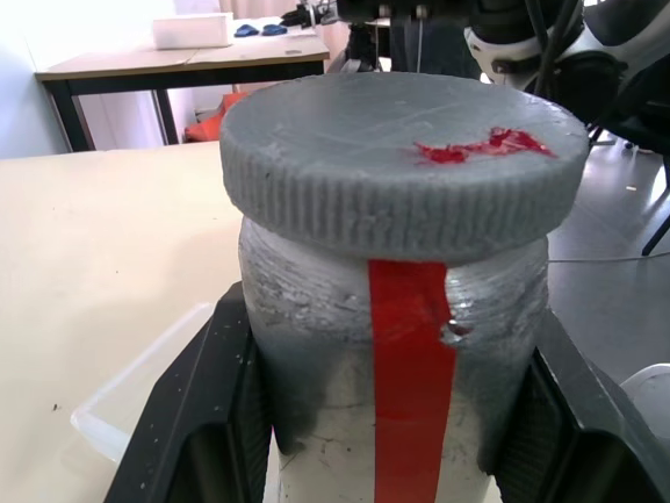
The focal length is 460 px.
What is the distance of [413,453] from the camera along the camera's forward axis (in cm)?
6.5

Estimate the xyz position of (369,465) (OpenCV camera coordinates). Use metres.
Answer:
(0.005, 0.032, 0.067)

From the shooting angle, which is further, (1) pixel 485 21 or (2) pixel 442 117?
(1) pixel 485 21

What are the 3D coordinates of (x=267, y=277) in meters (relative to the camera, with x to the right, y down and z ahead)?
(-0.009, 0.003, 0.061)

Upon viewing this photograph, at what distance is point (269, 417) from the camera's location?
0.08 metres

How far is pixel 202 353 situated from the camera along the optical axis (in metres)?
0.07

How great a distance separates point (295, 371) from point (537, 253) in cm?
3.7

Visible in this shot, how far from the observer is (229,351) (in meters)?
0.07

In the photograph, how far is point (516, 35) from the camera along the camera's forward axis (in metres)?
0.28

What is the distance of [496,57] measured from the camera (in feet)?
0.99

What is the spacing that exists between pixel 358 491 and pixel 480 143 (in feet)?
0.18

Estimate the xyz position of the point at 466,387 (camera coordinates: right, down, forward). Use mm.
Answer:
(17, 18, 60)

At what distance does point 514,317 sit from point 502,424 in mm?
20

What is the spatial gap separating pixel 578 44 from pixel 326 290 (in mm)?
314

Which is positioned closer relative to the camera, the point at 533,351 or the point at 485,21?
the point at 533,351

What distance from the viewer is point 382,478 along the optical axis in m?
0.07

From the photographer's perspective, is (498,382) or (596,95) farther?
(596,95)

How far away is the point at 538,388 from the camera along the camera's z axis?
0.06 metres

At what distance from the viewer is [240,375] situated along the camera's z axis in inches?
2.48

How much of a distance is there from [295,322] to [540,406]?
36 mm

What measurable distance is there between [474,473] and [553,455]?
15 mm
